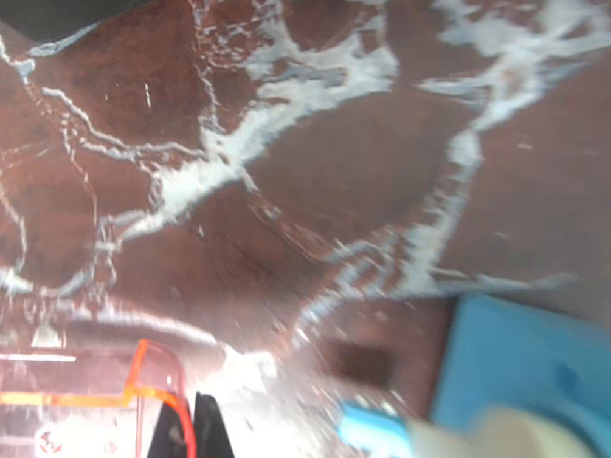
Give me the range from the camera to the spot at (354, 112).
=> Maybe 15.2 cm.
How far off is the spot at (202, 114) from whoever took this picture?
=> 14.1 cm from the camera.
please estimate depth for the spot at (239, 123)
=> I'd say 14.4 cm.
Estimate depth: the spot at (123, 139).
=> 13.6 cm, roughly.
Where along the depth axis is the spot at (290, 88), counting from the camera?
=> Close to 14.6 cm.
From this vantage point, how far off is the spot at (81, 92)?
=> Estimated at 13.1 cm.
